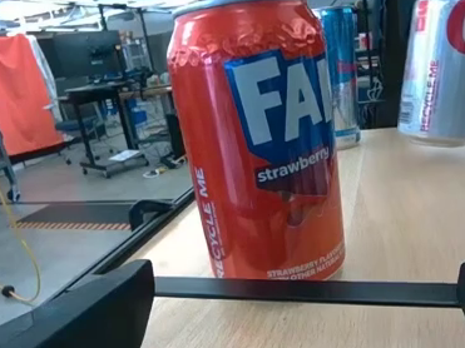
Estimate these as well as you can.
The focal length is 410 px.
Q1. how far left right up down to get on the slim silver can at [458, 5]
Options: 12.5 centimeters right, 9.4 centimeters up | 12.5 centimeters left, 9.4 centimeters down | 12.5 centimeters left, 9.4 centimeters up | 12.5 centimeters right, 9.4 centimeters down
A1. 12.5 centimeters right, 9.4 centimeters up

Q2. Lateral shift needed to align the end effector with the red can at [248, 68] (cm)?
A2. 1.9 centimeters left

Q3. Based on the wrist camera, what up or down move of the end effector aligns it with the red can at [248, 68]?
Options: 5.2 centimeters up | 5.2 centimeters down
A3. 5.2 centimeters up

Q4. Along the approach axis only, how far from the fingertips to the red can at [248, 68]?
Options: 3.8 centimeters | 8.0 centimeters
A4. 8.0 centimeters

Q5. how far forward along the gripper's axis is the slim silver can at [458, 5] relative to the finger tips
Options: 22.8 centimeters | 10.4 centimeters | 7.0 centimeters | 15.4 centimeters
A5. 22.8 centimeters

